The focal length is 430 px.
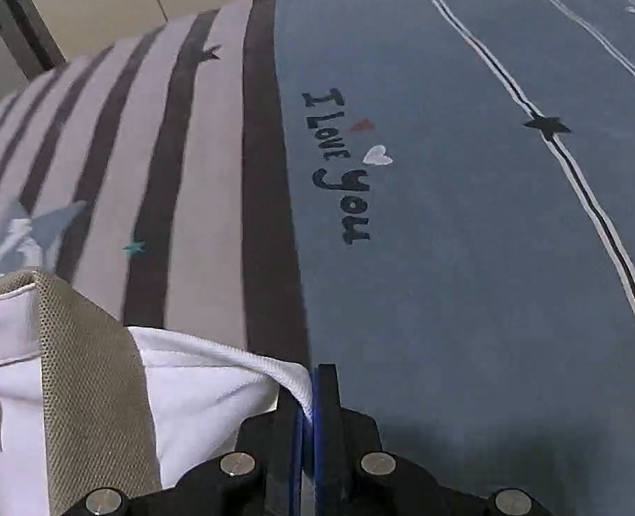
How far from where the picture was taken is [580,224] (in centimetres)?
26.8

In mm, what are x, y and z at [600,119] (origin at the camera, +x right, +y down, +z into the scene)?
(262, -129, 323)

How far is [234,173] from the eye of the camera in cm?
36.5

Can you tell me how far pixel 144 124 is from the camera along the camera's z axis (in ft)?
1.479

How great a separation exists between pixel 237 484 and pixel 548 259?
0.255 m

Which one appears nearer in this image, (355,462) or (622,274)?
(355,462)

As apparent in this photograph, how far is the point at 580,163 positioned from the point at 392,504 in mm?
329

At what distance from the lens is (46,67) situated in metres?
1.285

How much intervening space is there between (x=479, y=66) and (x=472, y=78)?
0.026 meters

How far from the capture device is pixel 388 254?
0.941ft

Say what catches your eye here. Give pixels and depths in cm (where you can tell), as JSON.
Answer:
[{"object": "bedspread", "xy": [517, 200], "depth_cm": 29.1}, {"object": "shirt", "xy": [27, 409]}]

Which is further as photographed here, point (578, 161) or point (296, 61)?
point (296, 61)

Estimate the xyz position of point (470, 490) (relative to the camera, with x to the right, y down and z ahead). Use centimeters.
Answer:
(8.0, 12.0, 19.2)

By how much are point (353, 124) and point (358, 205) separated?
0.322ft

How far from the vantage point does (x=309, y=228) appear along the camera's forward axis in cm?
31.3

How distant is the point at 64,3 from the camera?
3.350 feet

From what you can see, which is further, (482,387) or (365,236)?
(365,236)

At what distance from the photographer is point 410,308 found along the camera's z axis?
261 millimetres
